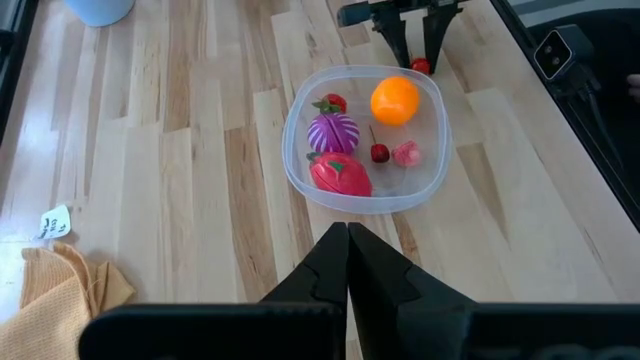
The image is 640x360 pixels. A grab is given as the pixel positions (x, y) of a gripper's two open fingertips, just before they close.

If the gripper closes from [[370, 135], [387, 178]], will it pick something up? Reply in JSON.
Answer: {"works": true}

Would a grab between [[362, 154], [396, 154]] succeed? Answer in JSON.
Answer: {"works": false, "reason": "blocked"}

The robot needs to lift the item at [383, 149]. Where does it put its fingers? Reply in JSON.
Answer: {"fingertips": [[372, 139], [386, 174]]}

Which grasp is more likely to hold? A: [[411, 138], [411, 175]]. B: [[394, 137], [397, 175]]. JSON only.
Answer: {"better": "A", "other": "slips"}

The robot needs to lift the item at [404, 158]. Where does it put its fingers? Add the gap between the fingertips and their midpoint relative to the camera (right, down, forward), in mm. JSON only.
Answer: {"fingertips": [[405, 137], [406, 176]], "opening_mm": 50, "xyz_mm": [95, -30, 370]}

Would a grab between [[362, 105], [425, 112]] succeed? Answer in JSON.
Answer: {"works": true}

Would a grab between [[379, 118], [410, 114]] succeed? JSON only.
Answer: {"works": false, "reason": "too_narrow"}

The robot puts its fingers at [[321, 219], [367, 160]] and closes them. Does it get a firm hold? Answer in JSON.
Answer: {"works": true}

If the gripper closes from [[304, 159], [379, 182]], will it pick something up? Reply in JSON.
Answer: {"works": true}

